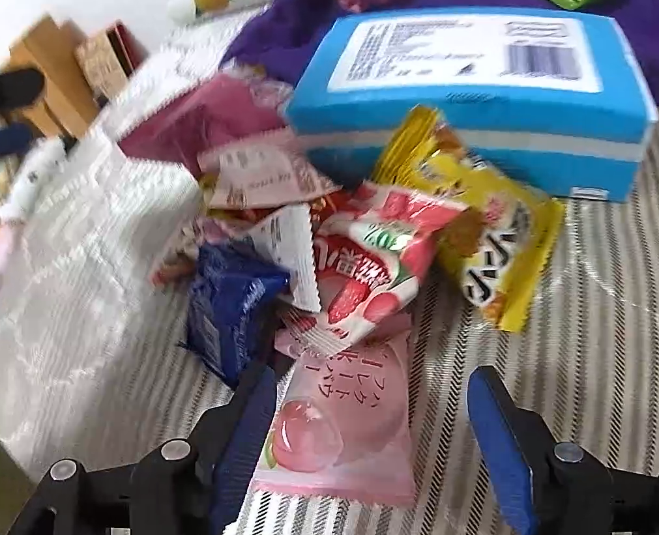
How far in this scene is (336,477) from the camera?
0.132 metres

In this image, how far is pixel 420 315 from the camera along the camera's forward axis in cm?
15.7

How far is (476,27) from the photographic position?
0.153m

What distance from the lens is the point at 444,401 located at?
138 mm

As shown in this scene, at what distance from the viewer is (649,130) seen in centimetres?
11.0

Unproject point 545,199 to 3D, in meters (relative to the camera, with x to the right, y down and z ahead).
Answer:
(0.093, -0.030, 0.155)

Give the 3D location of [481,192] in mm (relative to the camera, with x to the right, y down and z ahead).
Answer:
(52, -26, 129)

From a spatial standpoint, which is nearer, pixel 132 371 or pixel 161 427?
pixel 161 427

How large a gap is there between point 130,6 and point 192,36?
36.8 cm

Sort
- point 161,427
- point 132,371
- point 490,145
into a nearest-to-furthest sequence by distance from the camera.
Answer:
point 490,145
point 161,427
point 132,371

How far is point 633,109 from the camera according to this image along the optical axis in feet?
0.355

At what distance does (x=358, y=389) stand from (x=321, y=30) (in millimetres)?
307

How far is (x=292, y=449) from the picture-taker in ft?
0.458

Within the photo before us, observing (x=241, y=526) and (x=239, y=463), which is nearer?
(x=239, y=463)

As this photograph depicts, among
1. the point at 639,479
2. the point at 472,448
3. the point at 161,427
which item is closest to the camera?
the point at 639,479

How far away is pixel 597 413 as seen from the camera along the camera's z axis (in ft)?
0.375

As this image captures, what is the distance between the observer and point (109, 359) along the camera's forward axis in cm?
20.4

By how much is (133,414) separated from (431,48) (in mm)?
226

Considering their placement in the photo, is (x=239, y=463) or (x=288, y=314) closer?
(x=239, y=463)

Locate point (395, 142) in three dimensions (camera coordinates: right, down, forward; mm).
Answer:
(24, -46, 141)

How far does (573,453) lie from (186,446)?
0.083m

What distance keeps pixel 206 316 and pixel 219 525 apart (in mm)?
103

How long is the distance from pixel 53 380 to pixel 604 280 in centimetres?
31.6
